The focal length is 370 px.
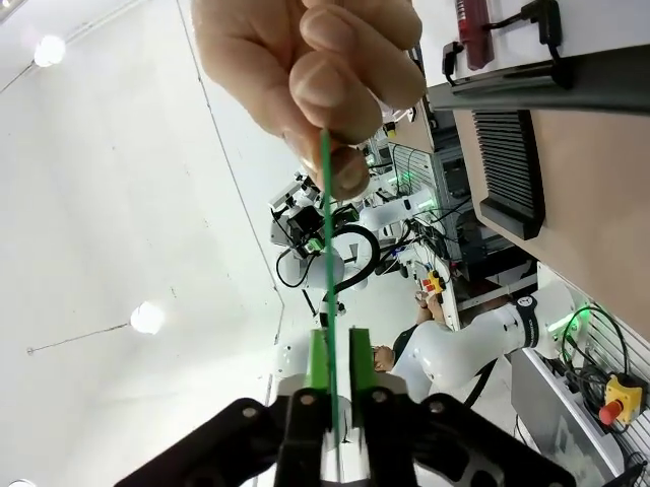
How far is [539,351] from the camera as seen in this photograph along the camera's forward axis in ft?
2.50

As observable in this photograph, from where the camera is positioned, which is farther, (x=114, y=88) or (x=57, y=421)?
(x=114, y=88)

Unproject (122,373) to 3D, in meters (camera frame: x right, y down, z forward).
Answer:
(-2.924, 1.768, 4.474)

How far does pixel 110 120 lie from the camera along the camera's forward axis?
4.14m

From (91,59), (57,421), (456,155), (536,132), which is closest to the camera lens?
(536,132)

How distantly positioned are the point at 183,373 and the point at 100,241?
2308 millimetres

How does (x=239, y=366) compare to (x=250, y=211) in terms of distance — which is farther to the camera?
(x=250, y=211)

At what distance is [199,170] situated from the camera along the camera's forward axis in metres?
4.65

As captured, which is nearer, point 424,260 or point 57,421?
point 424,260

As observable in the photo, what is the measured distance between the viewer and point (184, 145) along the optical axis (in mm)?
4487

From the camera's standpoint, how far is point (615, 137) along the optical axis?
1.007ft

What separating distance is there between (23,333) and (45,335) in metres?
0.36

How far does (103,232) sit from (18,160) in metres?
1.71

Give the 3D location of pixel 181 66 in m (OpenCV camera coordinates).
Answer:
(-1.881, -2.398, 4.070)

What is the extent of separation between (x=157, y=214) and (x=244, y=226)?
126.6cm

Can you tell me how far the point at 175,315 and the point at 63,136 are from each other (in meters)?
3.27

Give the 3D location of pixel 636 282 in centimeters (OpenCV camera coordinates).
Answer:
(38.3, 3.9, 33.2)

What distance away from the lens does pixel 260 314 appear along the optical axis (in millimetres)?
5660

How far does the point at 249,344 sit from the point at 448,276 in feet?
12.26

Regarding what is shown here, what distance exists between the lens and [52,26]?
297.1cm

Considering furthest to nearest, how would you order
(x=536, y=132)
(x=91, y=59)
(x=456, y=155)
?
(x=91, y=59) > (x=456, y=155) > (x=536, y=132)

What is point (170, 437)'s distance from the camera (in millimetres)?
3395

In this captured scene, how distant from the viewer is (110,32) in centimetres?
365.6
